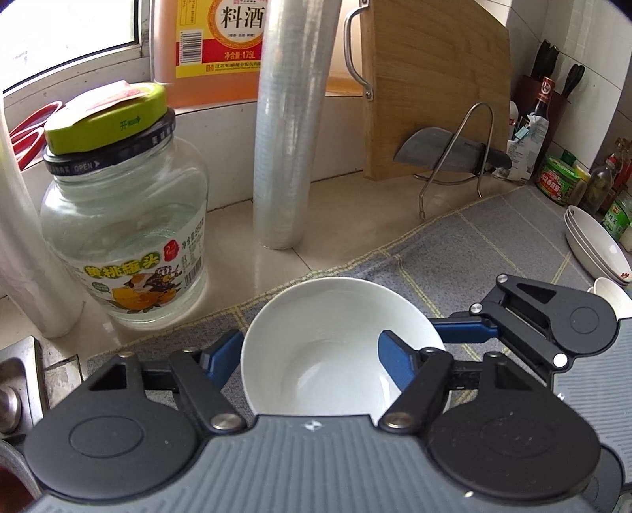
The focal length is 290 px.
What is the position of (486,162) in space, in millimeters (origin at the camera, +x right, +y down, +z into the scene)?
(249, -144, 352)

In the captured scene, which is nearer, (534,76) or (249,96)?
(249,96)

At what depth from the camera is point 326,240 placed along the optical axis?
0.917 ft

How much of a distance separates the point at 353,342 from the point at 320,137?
0.233m

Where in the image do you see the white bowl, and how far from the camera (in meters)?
(336,339), 0.171 meters

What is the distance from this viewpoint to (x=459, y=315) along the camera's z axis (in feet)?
0.518

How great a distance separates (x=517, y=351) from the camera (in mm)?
124

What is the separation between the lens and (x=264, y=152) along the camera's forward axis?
200mm

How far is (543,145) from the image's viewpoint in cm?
49.2

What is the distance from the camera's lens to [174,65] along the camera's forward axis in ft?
0.595

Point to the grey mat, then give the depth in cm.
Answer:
[494,245], 31.7 cm

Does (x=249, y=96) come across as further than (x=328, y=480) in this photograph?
Yes

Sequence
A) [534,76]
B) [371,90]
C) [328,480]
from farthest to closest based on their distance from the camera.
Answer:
1. [534,76]
2. [371,90]
3. [328,480]

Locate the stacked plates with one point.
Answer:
(597, 247)

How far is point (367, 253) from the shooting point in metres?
0.269

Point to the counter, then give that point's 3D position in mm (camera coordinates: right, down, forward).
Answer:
(356, 221), at (45, -43, 305)

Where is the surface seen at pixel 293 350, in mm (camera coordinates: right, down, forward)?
(-11, 49, 162)

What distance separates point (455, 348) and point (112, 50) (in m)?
0.448

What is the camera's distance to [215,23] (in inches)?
6.60

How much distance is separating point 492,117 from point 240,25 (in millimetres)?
370

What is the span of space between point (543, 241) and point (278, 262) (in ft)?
1.312
